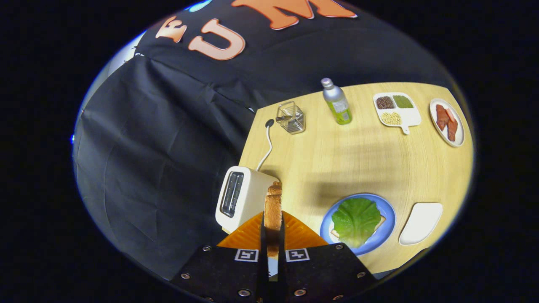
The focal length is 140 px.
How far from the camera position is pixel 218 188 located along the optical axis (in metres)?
0.892

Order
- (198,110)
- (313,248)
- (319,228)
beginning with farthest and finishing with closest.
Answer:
(198,110) → (319,228) → (313,248)

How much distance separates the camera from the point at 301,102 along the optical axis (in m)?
0.619

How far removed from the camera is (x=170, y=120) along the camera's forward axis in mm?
720

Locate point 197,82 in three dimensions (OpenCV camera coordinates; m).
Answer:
(-0.548, -0.625, 0.760)

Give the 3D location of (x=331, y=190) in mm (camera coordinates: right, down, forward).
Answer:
(171, 112, 370)

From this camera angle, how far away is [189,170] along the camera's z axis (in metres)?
0.769

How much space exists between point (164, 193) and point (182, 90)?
82.0 centimetres

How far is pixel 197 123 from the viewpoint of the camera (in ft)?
2.926

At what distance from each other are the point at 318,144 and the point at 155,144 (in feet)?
2.973

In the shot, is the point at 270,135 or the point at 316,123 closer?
the point at 316,123

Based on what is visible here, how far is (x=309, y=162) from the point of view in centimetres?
45.9

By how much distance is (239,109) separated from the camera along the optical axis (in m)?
1.037

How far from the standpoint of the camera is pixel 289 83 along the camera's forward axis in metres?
0.687

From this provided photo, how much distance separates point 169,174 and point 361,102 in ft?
3.471

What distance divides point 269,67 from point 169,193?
991mm

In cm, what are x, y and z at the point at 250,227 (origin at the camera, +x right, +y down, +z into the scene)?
(-2.0, 7.1, 10.5)

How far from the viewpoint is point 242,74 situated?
0.696 meters

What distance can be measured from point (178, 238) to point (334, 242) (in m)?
0.834

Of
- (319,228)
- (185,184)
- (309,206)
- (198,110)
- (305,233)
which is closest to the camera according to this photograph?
(305,233)

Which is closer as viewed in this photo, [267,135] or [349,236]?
[349,236]

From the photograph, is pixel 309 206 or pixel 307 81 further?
pixel 307 81

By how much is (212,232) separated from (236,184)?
661 millimetres
